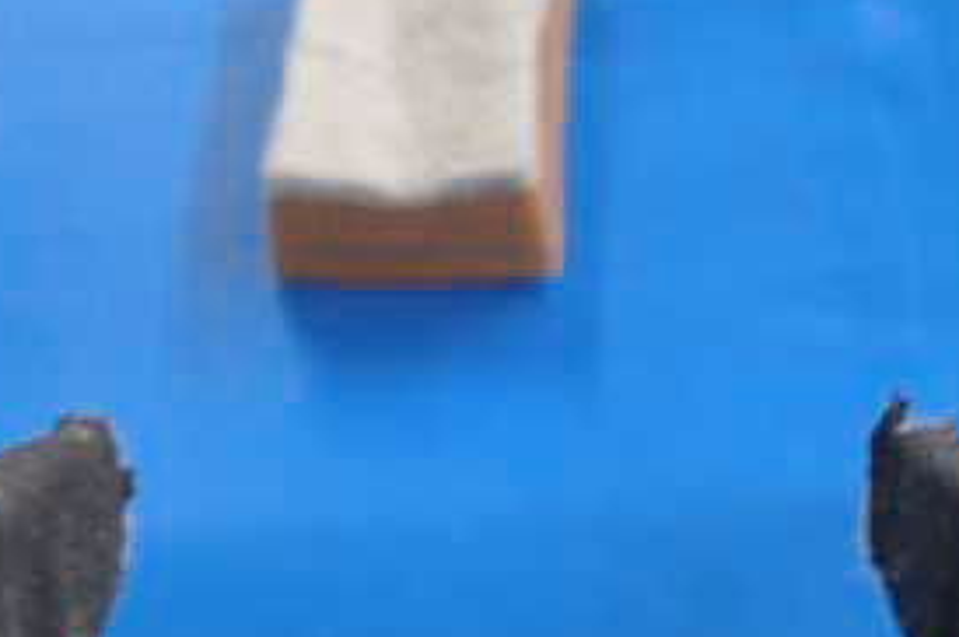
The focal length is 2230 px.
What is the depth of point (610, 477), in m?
0.415
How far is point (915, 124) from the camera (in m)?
0.473
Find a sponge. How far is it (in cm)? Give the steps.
Position in the image: (428, 64)
Endpoints: (286, 59), (569, 71)
Apparent size = sqrt((569 - 286)^2 + (71 - 59)^2) = 283 px
Actual size: about 6.1 cm
Distance = focal length * actual size / apparent size = 2230 * 6.1 / 283 = 48.1 cm
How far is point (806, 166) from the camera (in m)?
0.468
